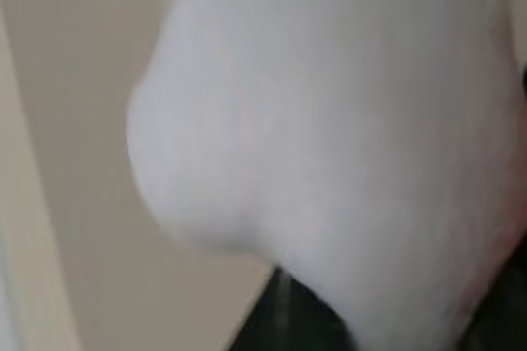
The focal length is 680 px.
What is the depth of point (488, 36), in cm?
7.2
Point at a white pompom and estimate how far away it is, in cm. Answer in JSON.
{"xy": [332, 127], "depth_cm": 6.7}
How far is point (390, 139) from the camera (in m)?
0.07
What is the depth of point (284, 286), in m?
0.07
